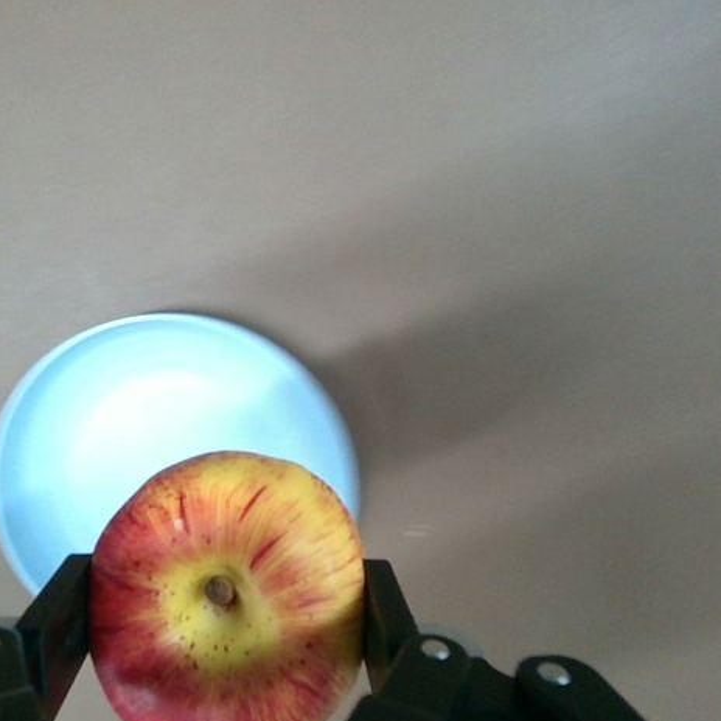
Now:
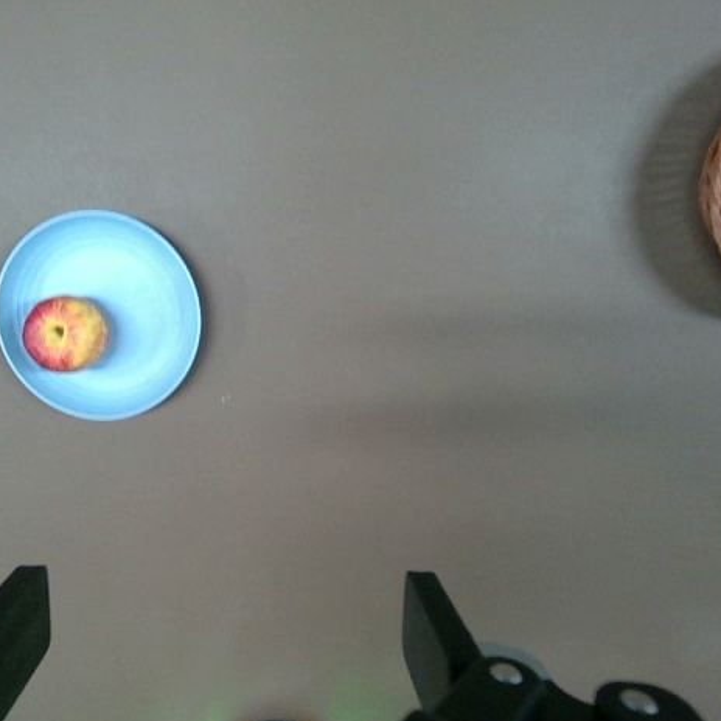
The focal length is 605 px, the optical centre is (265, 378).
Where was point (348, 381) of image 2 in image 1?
[610, 427]
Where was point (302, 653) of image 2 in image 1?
out of view
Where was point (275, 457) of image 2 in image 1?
[532, 591]
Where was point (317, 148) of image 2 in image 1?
[418, 67]
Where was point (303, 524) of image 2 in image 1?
[615, 676]
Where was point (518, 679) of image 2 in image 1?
on the gripper
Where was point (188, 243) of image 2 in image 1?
[264, 312]
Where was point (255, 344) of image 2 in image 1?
[433, 428]
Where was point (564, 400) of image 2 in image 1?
out of view
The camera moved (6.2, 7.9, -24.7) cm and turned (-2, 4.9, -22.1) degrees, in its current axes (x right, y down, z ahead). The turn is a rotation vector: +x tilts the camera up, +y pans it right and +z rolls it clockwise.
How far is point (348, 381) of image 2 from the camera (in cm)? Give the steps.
Match in image 1: (610, 427)
Lens distortion: small
Without the rotation = (610, 427) rotated by (2, -4.9, 22.1) degrees = (507, 515)
Disparity in x = 507 − 348 = 159 px
Pixels from centre = 507 − 265 = 242 px
Depth = (focal length × move right − pixels from centre × move ahead) / disparity = (605 × 6.2 − 242 × (-24.7)) / 159 = (3751 − (-5977.4)) / 159 = 9728.4 / 159 = 61.2 cm
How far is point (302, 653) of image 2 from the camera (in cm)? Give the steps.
Match in image 1: out of view, so can't triangulate
Depth ≈ 67.1 cm
